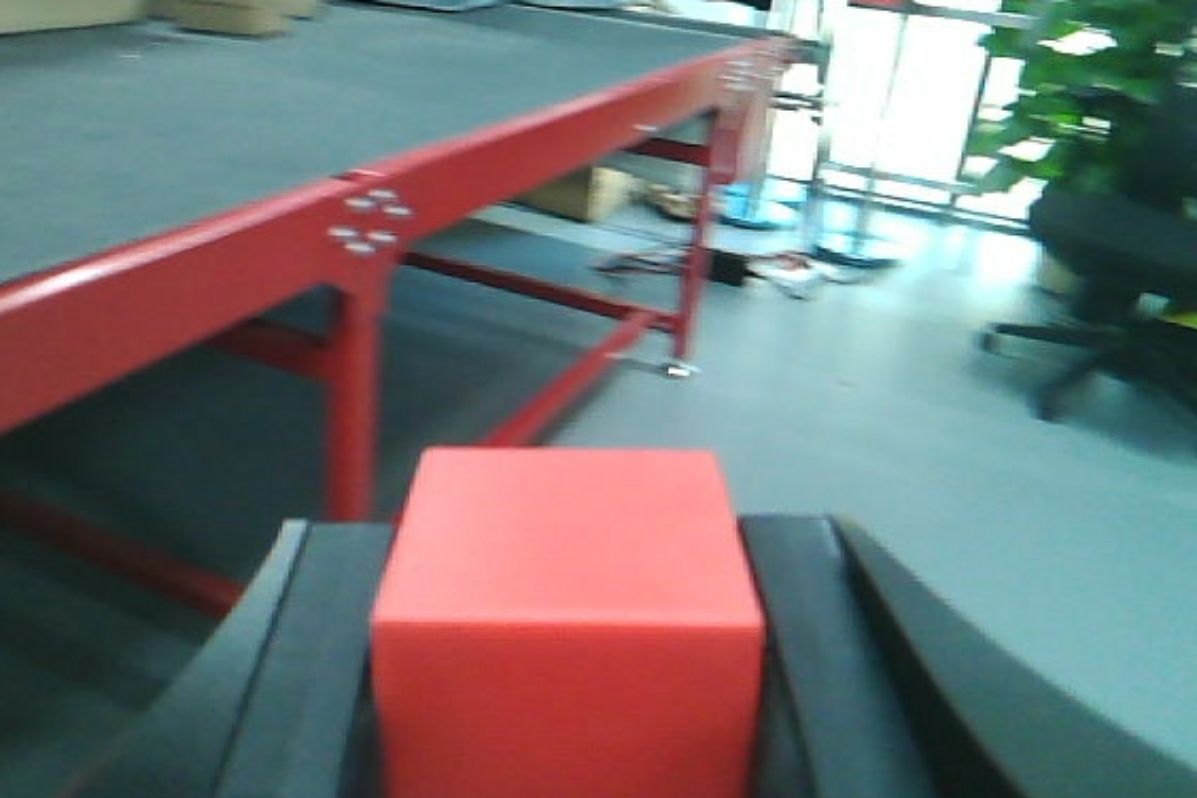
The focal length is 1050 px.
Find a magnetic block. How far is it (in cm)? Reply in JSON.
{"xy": [567, 622], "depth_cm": 9.2}
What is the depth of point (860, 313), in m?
3.303
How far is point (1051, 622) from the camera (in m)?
1.925
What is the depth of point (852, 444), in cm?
250.2
